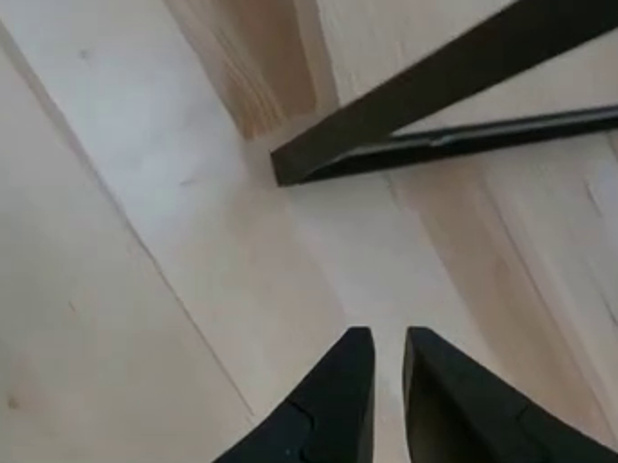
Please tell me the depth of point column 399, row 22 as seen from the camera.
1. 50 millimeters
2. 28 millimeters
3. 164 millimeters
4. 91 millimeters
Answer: 3. 164 millimeters
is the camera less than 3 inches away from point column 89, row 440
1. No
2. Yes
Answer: 1. No
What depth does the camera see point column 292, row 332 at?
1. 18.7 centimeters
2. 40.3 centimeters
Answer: 1. 18.7 centimeters
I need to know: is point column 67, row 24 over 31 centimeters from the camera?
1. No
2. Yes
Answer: 1. No
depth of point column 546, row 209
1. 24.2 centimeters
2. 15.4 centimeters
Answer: 1. 24.2 centimeters
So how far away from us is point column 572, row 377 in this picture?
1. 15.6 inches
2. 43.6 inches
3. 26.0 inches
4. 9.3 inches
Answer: 4. 9.3 inches
